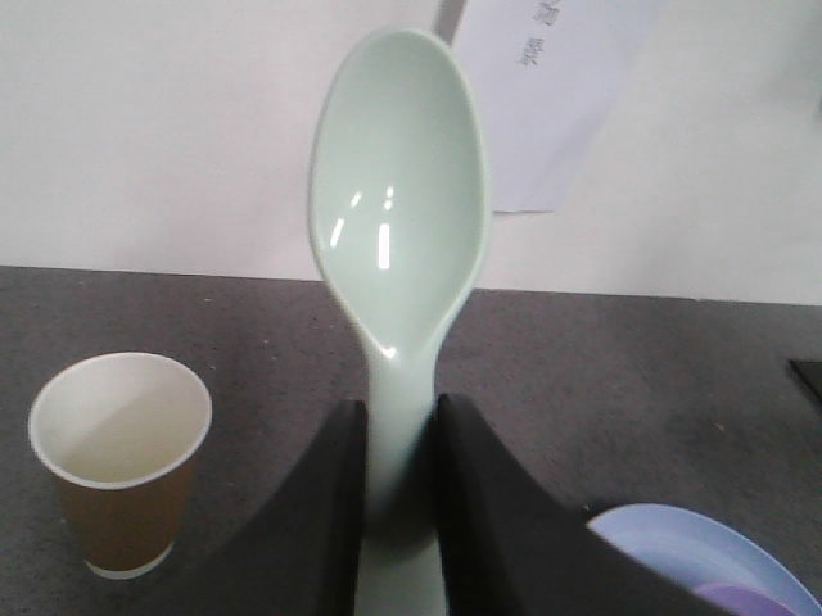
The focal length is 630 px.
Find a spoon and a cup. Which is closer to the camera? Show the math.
Spoon: at (398, 199), depth ≈ 13.0 cm
Cup: at (118, 424), depth ≈ 36.9 cm
Compare the depths: 13.0 < 36.9
Answer: spoon
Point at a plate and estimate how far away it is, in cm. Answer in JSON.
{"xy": [686, 546], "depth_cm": 49.4}
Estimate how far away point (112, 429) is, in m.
0.37
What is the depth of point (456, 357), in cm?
58.7
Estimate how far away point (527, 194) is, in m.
0.59
